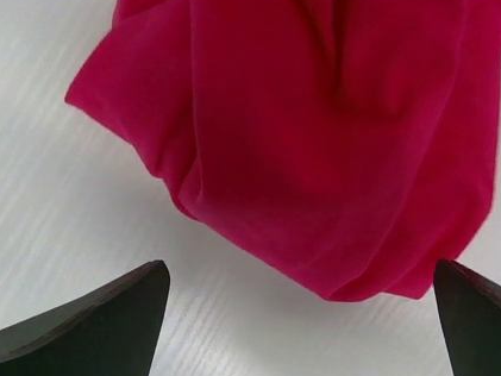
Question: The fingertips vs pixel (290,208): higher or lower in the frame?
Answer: Lower

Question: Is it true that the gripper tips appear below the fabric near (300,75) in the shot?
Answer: Yes

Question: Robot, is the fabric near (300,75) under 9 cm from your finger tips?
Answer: Yes

